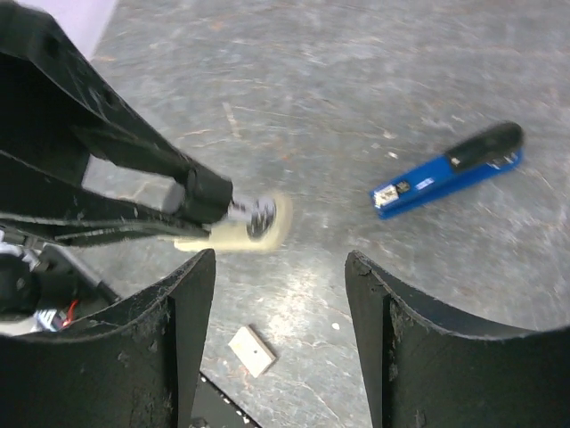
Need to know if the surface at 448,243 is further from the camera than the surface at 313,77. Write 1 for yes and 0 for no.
0

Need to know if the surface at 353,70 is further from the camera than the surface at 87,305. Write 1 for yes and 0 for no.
0

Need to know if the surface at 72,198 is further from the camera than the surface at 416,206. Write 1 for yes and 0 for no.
0

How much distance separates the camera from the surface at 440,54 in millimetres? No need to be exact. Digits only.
393

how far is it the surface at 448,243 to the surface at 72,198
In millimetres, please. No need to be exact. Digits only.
338

